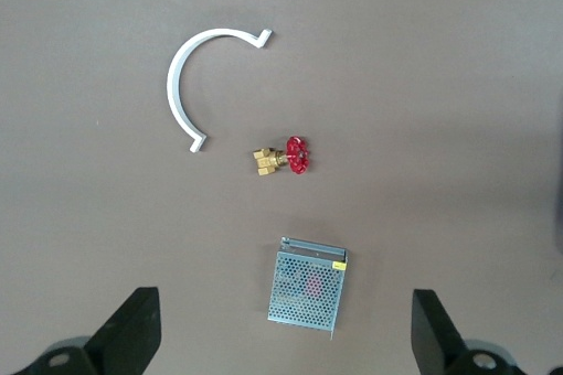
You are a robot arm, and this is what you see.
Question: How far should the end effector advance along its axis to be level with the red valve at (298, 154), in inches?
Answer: Roughly 16.1 in.

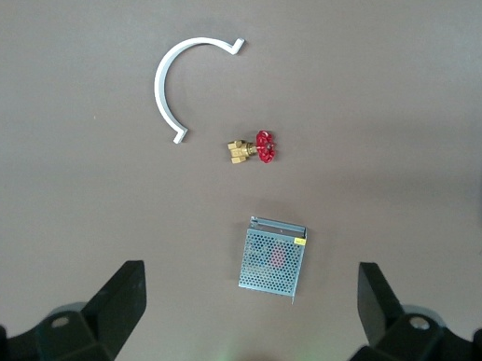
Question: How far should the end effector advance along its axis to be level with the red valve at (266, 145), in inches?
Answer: Roughly 15.9 in.

